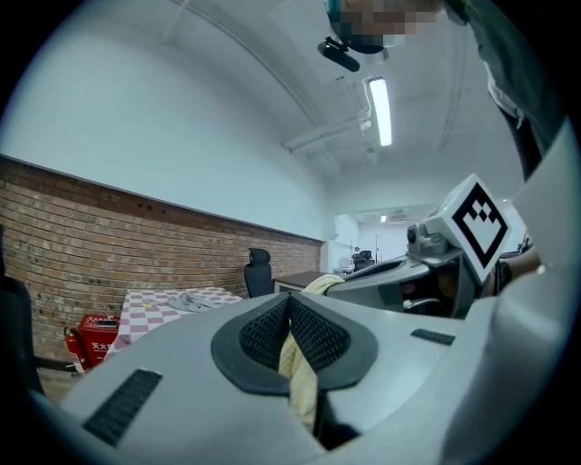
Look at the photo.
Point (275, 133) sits 1.80 meters from the camera.
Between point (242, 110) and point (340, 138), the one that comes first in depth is point (242, 110).
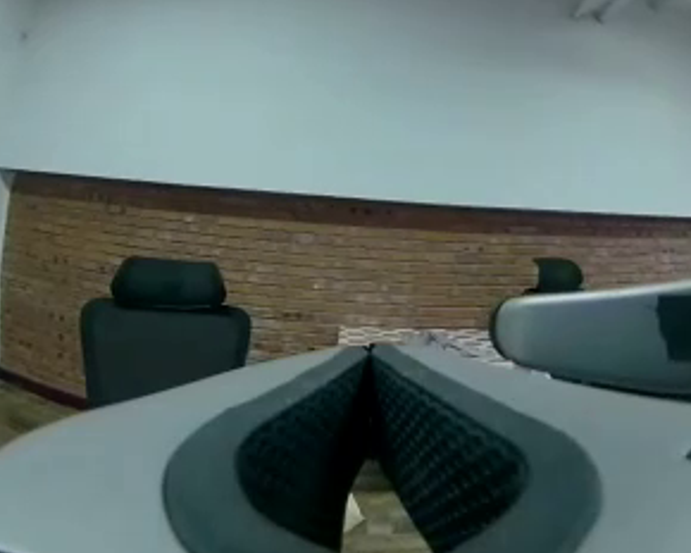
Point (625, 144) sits 1.73 meters from the camera.
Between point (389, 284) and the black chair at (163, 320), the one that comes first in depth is the black chair at (163, 320).
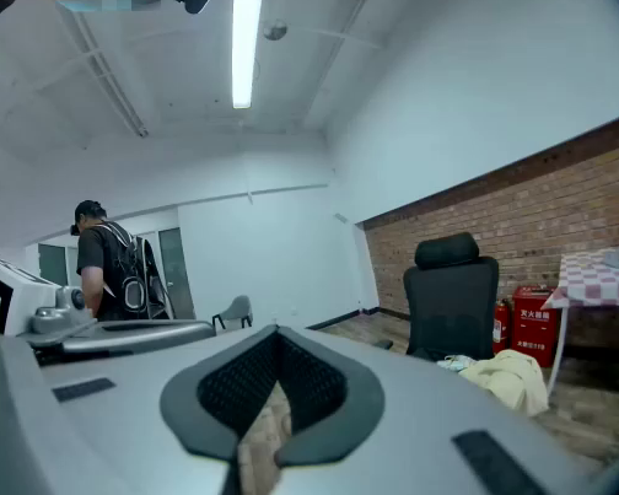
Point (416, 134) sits 1.47 meters from the camera.
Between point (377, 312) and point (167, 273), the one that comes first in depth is point (377, 312).
